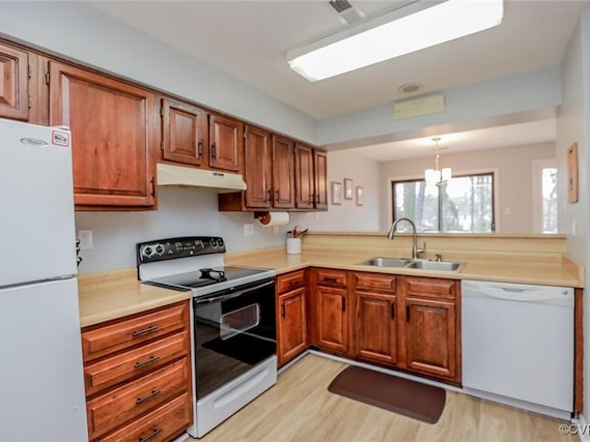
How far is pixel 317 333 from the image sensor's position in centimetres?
282

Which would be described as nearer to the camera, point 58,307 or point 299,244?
point 58,307

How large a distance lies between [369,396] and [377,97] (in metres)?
2.44

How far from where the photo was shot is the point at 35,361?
3.85 feet

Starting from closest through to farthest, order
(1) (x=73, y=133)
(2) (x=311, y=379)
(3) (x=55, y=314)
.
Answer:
1. (3) (x=55, y=314)
2. (1) (x=73, y=133)
3. (2) (x=311, y=379)

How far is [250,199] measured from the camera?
2.59 m

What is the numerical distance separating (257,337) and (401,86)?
2.29 meters

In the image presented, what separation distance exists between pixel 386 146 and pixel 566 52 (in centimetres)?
318

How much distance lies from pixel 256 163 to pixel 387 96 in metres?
1.32

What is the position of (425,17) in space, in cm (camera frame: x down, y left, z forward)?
(-104, -66, 161)

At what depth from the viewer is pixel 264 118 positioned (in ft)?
8.99

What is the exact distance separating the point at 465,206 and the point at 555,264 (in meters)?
3.96

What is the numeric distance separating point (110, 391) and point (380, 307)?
1.86 m

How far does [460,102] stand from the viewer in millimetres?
2668

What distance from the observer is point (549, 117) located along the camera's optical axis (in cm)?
262

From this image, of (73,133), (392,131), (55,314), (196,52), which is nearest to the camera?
(55,314)

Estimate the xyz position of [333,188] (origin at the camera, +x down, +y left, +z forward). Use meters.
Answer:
(-0.51, -0.60, 4.96)

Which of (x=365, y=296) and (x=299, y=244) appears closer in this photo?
(x=365, y=296)

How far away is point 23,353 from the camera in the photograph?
114cm

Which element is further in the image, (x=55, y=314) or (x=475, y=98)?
(x=475, y=98)

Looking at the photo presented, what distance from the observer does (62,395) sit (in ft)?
4.11

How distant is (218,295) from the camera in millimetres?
1917

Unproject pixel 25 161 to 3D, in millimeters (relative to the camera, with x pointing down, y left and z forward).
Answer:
(-219, 997, 1157)
